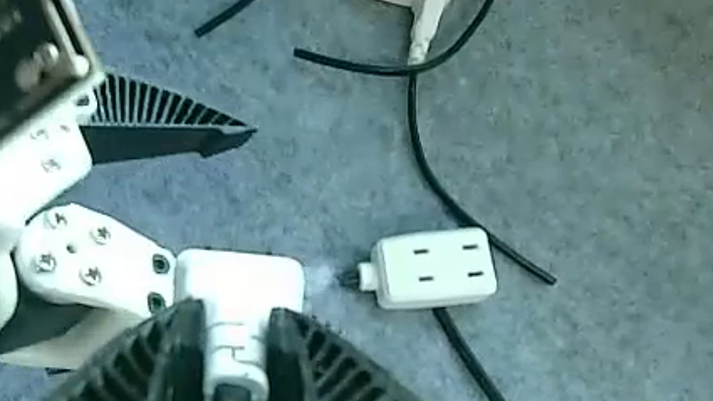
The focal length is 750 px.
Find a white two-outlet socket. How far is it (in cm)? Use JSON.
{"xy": [431, 269], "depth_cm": 31.4}
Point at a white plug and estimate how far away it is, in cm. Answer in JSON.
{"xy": [237, 286], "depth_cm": 13.5}
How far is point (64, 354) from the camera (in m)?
0.188
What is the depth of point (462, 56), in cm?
37.6
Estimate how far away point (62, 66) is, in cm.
9.8
